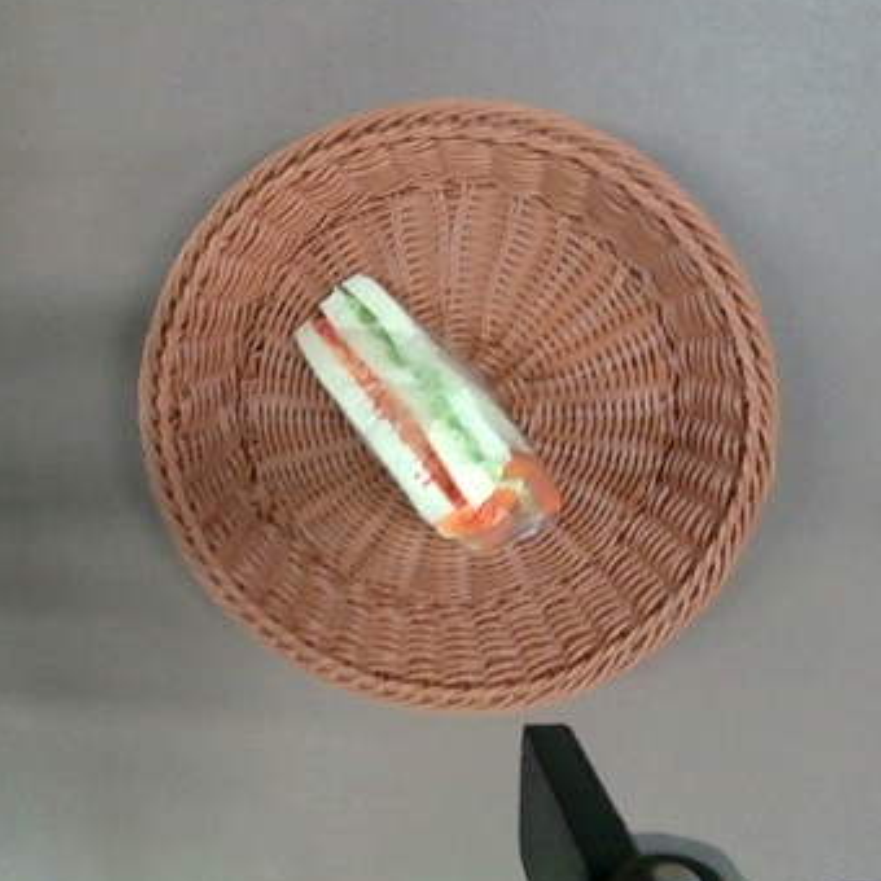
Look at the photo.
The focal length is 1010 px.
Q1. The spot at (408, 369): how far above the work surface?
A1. 7.6 cm

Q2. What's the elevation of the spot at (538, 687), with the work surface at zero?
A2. 5.9 cm

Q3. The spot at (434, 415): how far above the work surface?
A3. 10.0 cm

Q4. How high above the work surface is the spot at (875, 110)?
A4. 0.0 cm

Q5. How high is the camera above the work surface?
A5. 50.1 cm

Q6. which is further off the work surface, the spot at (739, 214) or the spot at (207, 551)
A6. the spot at (207, 551)

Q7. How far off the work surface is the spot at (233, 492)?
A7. 2.9 cm

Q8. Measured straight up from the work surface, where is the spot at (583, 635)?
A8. 4.2 cm

